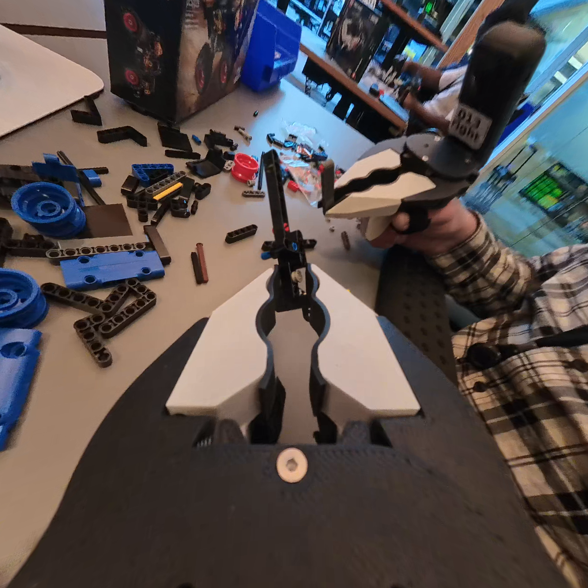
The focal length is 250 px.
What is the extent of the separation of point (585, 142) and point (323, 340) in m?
4.582

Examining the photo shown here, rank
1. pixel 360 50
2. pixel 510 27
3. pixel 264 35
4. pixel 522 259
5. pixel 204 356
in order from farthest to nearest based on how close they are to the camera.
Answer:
pixel 360 50, pixel 264 35, pixel 522 259, pixel 510 27, pixel 204 356

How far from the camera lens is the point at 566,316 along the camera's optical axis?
249mm

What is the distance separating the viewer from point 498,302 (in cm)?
35.4

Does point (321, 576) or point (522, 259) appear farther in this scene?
point (522, 259)

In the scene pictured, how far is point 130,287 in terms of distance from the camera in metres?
0.168

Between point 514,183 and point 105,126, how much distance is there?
512.2 cm

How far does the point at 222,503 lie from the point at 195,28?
39.1 centimetres

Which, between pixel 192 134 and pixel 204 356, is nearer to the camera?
pixel 204 356

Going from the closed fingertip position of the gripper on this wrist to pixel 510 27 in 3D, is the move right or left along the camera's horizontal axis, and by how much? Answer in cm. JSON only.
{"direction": "right", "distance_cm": 15.1}

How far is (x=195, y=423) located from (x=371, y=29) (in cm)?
189.6

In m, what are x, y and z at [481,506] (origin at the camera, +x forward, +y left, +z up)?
(0.047, -0.036, -0.040)

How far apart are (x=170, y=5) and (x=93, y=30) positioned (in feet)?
0.787

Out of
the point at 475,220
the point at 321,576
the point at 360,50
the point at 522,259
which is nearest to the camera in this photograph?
the point at 321,576

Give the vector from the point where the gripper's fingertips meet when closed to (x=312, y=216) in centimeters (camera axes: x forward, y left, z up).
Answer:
(18.1, -2.4, 8.8)

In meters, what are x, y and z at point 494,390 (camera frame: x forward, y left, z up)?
(0.250, -0.203, -0.097)

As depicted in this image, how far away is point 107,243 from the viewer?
0.585 ft

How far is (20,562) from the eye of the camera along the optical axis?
0.319 feet

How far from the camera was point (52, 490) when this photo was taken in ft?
0.363

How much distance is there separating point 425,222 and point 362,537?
247 millimetres

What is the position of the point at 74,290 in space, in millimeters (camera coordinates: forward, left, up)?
(156, 139, 2)

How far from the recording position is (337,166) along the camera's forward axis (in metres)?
0.466

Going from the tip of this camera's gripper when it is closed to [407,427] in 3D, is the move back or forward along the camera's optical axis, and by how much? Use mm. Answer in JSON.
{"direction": "back", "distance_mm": 92}

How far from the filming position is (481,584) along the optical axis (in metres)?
0.036

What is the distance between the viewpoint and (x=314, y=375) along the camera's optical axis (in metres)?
0.074

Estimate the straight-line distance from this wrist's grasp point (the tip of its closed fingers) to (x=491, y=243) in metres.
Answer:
0.306

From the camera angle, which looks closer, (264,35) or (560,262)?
(560,262)
